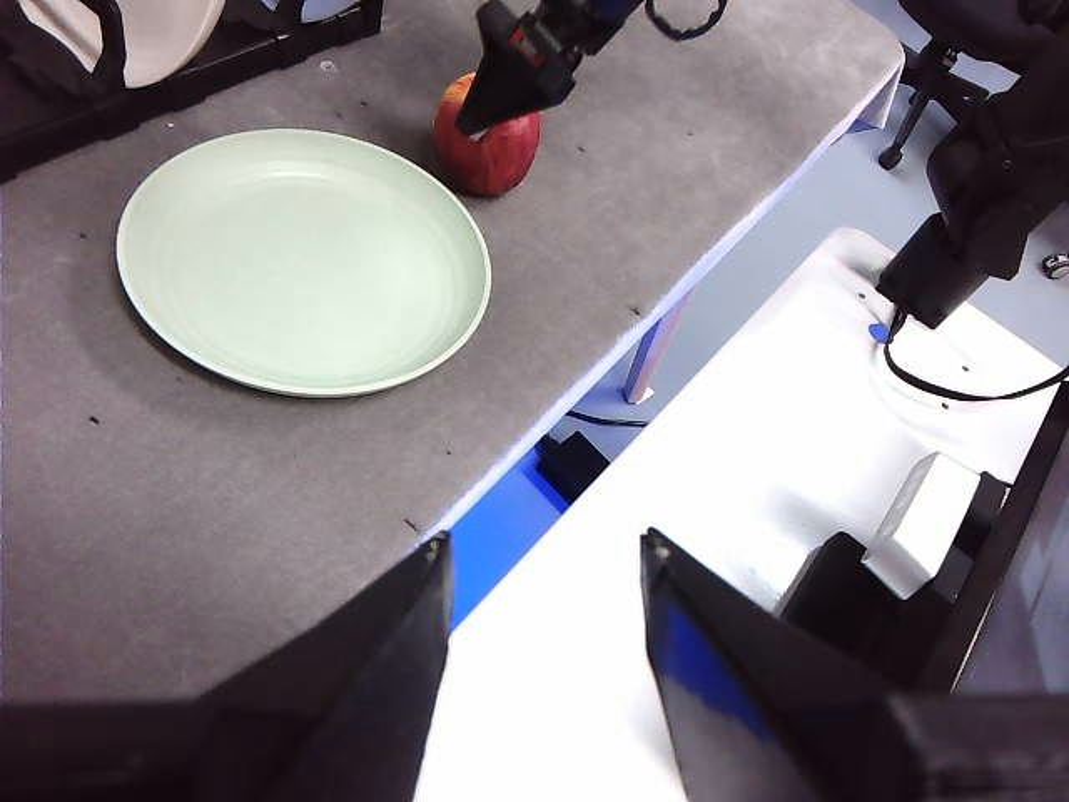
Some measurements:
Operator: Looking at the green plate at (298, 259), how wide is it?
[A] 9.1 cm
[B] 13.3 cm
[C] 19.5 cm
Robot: [C]
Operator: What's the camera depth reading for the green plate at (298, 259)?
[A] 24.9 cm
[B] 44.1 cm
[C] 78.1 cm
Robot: [B]
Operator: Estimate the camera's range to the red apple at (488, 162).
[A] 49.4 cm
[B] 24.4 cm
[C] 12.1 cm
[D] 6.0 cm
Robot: [A]
